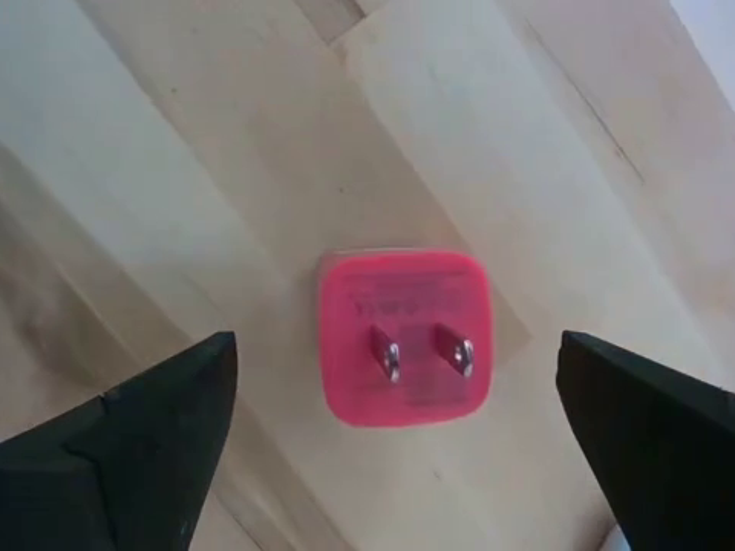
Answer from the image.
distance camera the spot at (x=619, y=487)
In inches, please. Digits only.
3.4
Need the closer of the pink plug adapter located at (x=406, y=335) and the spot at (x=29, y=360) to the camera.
pink plug adapter located at (x=406, y=335)
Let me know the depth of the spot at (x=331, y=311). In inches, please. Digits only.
3.8
